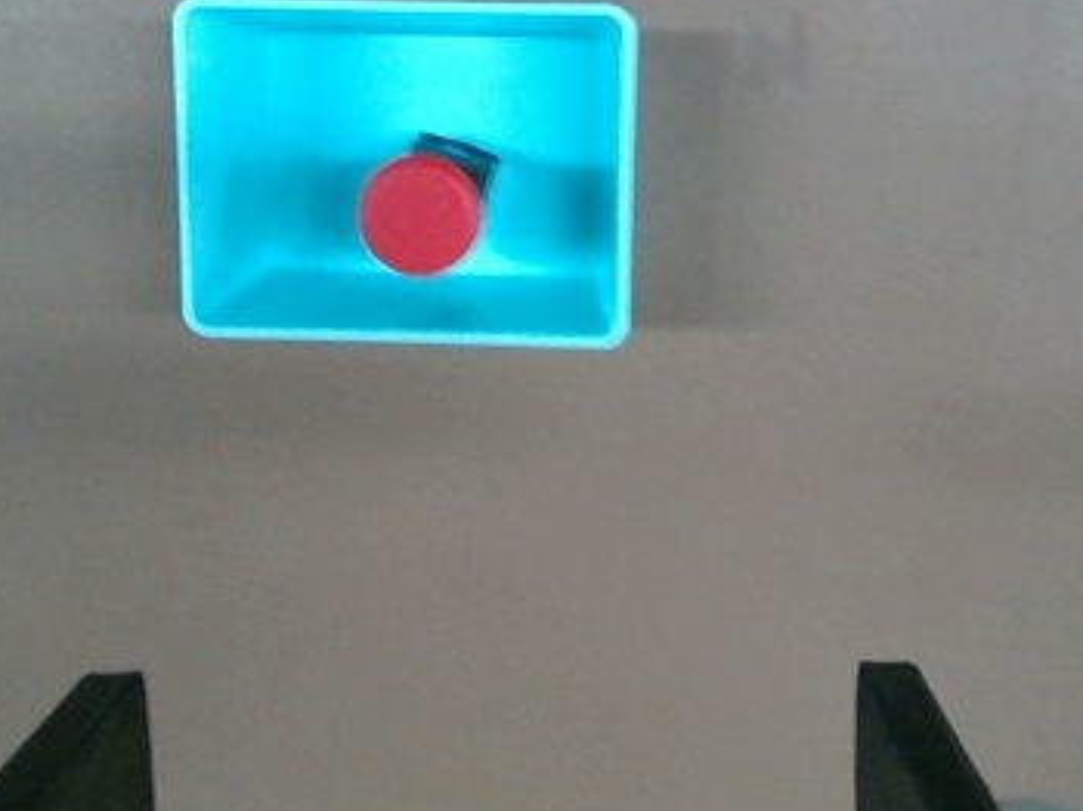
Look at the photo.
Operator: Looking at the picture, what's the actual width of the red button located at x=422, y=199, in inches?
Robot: 1.5 inches
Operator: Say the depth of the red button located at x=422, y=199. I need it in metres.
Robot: 0.370 metres
